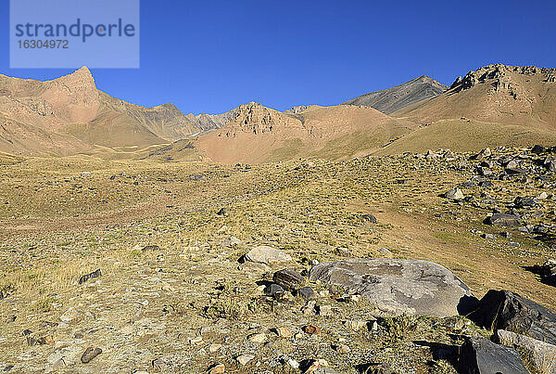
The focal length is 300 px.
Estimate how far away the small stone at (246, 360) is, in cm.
608.4
